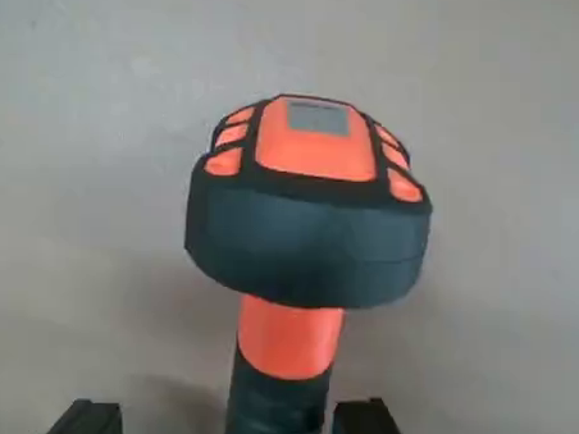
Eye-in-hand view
Q1. Report the depth value at pixel (x=437, y=337). Tell me briefly.
A1. The camera is separated from pixel (x=437, y=337) by 216 millimetres.

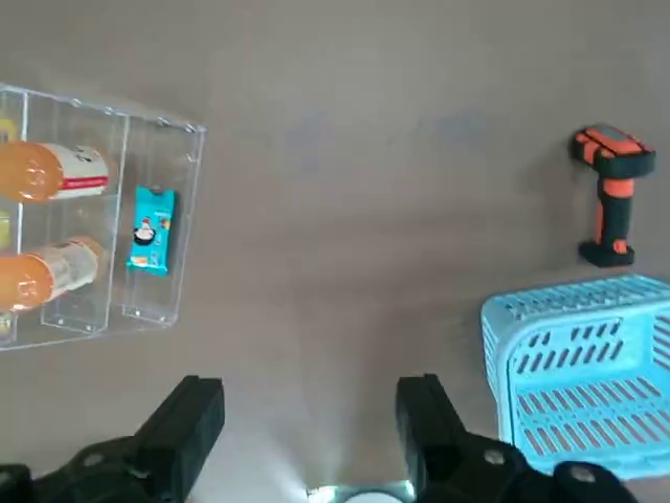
Q2. Report the depth value at pixel (x=464, y=101). Tell me briefly.
A2. The camera is separated from pixel (x=464, y=101) by 574 millimetres.

